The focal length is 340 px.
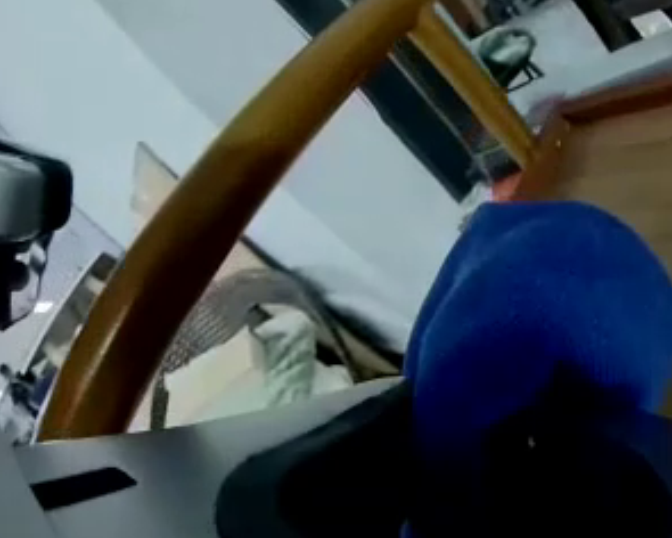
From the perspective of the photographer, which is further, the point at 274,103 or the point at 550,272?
the point at 274,103

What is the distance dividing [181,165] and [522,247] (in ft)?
2.50

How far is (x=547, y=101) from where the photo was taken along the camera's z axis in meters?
0.67

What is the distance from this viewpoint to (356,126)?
597 millimetres

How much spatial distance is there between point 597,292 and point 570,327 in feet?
0.04

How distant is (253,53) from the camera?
0.50 metres

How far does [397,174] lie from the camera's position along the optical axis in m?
0.64

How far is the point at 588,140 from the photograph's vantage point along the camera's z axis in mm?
149

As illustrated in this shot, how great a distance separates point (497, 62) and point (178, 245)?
125.7 cm

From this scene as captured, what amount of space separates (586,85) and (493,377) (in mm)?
831

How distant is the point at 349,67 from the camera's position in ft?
0.41

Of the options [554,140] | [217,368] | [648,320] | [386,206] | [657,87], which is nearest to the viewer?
[648,320]

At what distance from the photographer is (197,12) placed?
1.487ft

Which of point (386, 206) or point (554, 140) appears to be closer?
point (554, 140)

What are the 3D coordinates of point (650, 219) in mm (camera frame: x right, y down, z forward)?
(129, -17, 103)

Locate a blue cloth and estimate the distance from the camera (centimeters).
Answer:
(541, 315), 7.1 centimeters

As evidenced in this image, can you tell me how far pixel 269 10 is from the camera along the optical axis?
50.7cm

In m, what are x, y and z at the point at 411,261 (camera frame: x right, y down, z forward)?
(0.139, -0.013, 0.642)
